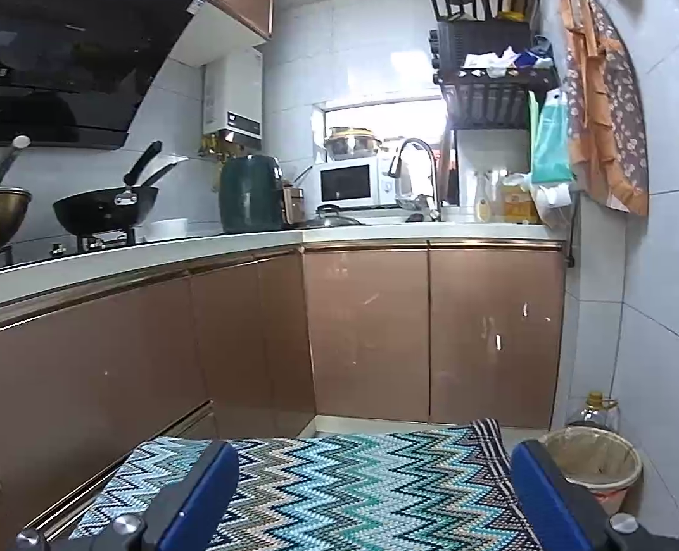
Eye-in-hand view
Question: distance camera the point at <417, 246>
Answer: Its depth is about 1.269 metres.

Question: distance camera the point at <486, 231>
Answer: Its depth is about 1.181 metres.

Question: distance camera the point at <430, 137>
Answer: Its depth is about 1.828 metres.

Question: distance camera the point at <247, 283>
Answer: Its depth is about 1.078 metres.

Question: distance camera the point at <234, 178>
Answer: Its depth is about 1.459 metres.

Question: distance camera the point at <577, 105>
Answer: Its depth is about 0.803 metres.

